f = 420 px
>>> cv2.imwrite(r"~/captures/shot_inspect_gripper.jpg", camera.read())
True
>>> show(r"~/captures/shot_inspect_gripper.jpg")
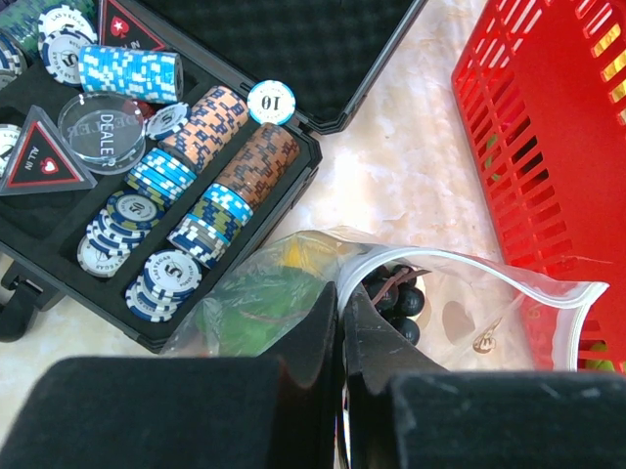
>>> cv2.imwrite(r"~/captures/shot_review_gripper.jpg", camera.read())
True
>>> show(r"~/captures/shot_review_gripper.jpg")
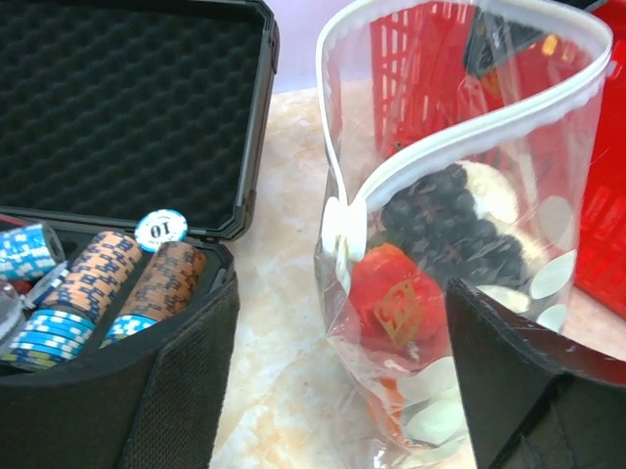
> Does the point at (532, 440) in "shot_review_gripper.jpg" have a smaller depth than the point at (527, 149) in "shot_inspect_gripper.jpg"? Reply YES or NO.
YES
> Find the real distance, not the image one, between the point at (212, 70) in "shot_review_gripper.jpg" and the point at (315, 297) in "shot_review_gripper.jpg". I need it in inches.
8.8 inches
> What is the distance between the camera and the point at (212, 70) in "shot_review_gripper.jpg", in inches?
15.4 inches
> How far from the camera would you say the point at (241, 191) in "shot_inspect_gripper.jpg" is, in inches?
12.7 inches
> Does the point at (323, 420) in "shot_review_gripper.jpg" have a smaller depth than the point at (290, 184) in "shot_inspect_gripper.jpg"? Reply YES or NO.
YES
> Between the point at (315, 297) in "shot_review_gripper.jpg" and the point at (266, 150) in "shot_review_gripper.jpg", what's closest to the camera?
The point at (315, 297) in "shot_review_gripper.jpg"
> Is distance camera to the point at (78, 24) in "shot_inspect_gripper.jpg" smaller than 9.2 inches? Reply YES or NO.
NO
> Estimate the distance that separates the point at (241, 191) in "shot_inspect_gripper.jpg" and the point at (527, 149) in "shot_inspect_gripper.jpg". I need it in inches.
9.7 inches
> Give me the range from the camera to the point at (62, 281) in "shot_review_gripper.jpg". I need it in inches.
11.5 inches
